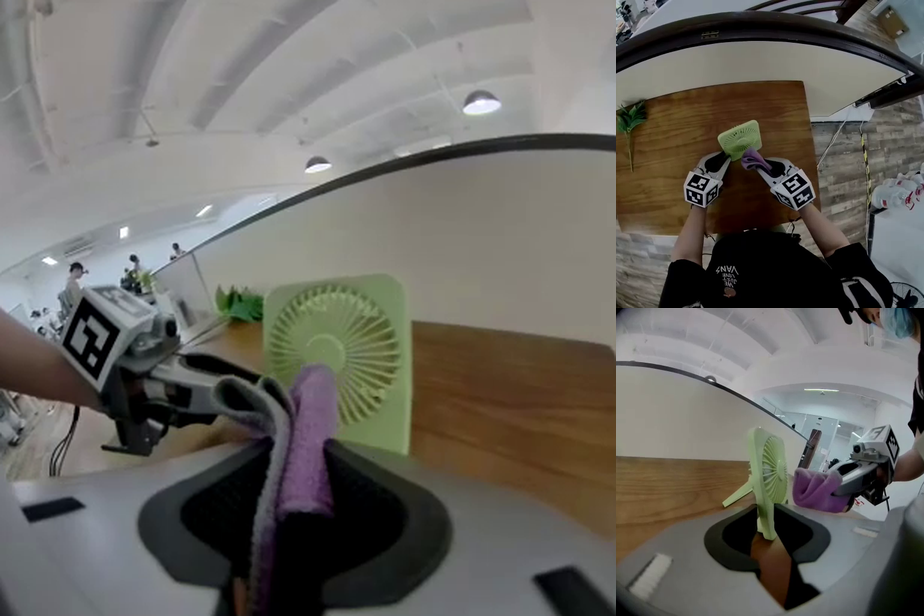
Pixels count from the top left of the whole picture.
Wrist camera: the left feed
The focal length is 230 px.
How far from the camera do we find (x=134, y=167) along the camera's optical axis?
311.6 cm

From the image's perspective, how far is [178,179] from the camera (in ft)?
11.94

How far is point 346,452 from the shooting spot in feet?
0.28

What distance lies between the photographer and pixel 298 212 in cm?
48.0

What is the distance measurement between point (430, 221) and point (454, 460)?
30.9 cm

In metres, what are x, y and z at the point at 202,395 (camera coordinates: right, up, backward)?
(-0.091, -0.075, -0.174)

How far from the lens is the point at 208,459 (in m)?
0.07

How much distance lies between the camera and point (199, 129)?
3.54 meters

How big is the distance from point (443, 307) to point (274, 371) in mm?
296

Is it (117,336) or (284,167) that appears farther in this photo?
(284,167)

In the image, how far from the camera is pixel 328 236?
17.74 inches

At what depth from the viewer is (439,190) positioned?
282 millimetres

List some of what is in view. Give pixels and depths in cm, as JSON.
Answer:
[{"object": "cloth", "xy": [305, 437], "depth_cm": 9.5}]

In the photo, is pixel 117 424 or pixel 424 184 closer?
pixel 117 424

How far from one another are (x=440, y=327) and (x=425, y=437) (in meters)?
0.22

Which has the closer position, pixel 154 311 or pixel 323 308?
pixel 323 308

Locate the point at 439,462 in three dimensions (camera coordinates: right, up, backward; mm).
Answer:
(110, -125, -147)

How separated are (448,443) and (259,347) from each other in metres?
0.37
